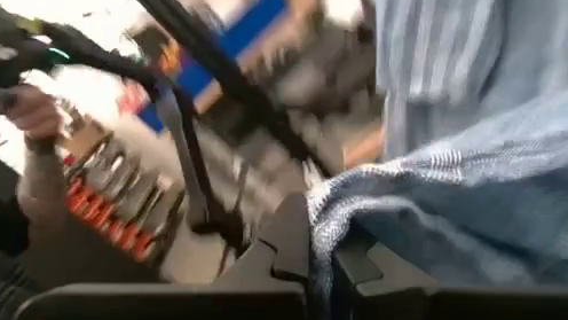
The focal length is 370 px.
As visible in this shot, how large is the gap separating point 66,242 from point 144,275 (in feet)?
1.774

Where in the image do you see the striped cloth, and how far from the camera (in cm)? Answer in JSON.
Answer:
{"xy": [340, 208], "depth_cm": 9.1}

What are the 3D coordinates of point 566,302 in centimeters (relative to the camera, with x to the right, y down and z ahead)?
(2.7, 1.3, 3.7)

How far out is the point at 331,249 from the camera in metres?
0.076

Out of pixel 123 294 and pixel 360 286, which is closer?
pixel 123 294

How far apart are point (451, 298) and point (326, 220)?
4.9cm

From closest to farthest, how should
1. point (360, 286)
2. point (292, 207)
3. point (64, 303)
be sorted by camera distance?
point (64, 303) → point (360, 286) → point (292, 207)

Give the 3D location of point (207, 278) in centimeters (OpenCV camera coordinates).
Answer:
(-50.6, 77.7, 246.2)

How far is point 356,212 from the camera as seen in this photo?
89mm

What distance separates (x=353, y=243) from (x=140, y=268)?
2623 millimetres

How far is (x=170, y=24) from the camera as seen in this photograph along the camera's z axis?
20.38 inches

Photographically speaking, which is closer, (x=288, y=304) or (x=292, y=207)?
(x=288, y=304)

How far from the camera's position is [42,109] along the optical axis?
458 mm

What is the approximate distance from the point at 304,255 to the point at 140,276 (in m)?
2.581

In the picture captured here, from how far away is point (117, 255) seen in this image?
233.3cm

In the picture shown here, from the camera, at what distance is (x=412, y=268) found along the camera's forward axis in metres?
0.067

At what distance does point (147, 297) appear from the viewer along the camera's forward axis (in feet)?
0.114

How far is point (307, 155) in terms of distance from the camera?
635mm
